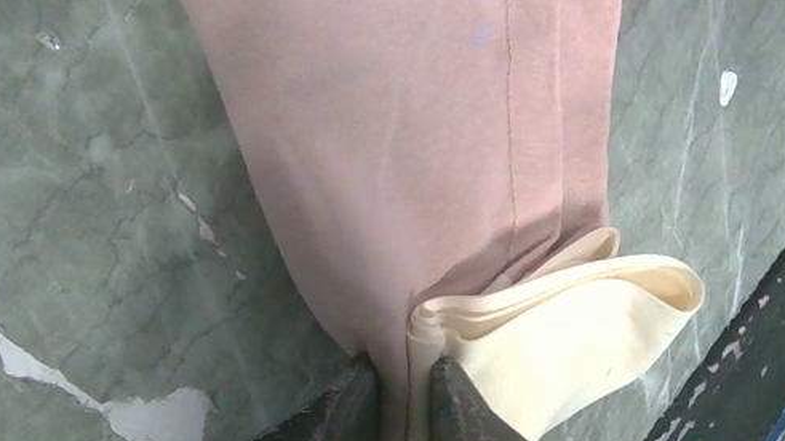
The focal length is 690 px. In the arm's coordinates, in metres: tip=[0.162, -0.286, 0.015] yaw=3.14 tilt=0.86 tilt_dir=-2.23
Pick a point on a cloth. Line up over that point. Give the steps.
Cloth: at (403, 16)
Spot straight below the gripper: (399, 364)
Offset right in the image ≈ -0.001 m
Offset up in the image ≈ 0.070 m
Image right, in the arm's axes = (cos(yaw), sin(yaw)) = (cos(3.14), sin(3.14)) = (-1.000, 0.002)
Image up, in the arm's axes = (-sin(yaw), cos(yaw)) = (-0.002, -1.000)
Move = offset right · image right + offset up · image up = -0.001 · (-1.000, 0.002) + 0.070 · (-0.002, -1.000) = (0.001, -0.070) m
Target = tip + move = (0.162, -0.286) + (0.001, -0.070) = (0.163, -0.356) m
Length of the move = √(0.001² + (-0.070)²) = 0.070 m
Lined up to begin with (within 0.02 m)? 0.070 ≥ 0.02, so no
